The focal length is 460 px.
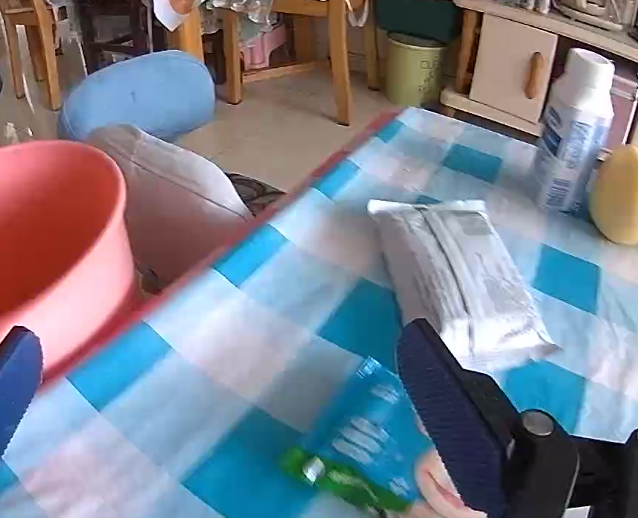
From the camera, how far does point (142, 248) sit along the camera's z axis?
1.295ft

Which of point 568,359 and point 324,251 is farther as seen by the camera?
point 324,251

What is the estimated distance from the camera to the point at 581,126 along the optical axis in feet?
1.02

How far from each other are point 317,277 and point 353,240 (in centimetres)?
4.5

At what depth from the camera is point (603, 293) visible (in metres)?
0.30

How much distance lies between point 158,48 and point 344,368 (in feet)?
4.56

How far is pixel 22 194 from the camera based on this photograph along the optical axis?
0.32 m

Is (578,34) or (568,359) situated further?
(578,34)

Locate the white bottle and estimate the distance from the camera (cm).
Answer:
(575, 133), 31.5 cm

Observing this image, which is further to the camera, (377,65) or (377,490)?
(377,65)

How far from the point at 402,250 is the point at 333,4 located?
3.726 feet

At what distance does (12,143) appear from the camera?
4.328 ft

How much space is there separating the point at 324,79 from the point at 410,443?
5.643ft

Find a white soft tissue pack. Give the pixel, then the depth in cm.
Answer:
(456, 267), 27.3 cm

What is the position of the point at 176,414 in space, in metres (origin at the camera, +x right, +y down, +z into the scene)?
(-0.068, 0.080, 0.214)

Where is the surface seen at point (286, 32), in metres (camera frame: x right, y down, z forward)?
(-0.110, -0.966, 1.784)

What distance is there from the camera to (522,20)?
1099 mm

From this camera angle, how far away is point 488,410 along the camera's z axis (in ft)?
0.27

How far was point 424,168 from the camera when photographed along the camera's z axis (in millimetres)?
403
